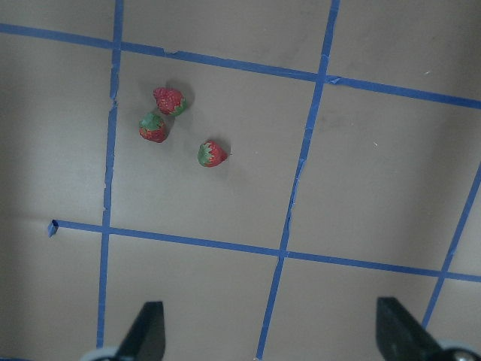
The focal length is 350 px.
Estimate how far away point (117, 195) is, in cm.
45.5
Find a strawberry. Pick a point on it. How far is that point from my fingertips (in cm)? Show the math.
Where the fingertips would meet: pixel (268, 307), depth: about 16.0 cm
Strawberry: pixel (170, 101), depth: about 39.5 cm
Ahead = object depth - fingertip depth = 39.5 - 16.0 = 23.5 cm
Right of the fingertips: about -9.2 cm
Down from the fingertips: about -14.9 cm
Total distance = sqrt(ahead^2 + right^2 + down^2) = sqrt(23.5^2 + (-9.2)^2 + (-14.9)^2) = 29.3 cm
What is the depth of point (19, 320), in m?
0.51
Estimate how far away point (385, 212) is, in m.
0.47
